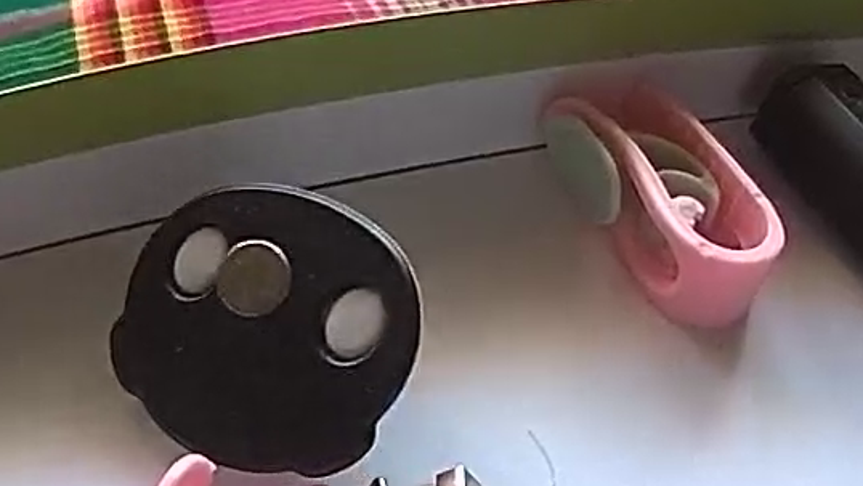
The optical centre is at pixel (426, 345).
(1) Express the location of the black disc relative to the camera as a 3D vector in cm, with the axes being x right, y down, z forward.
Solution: (-2.2, -0.2, 13.7)
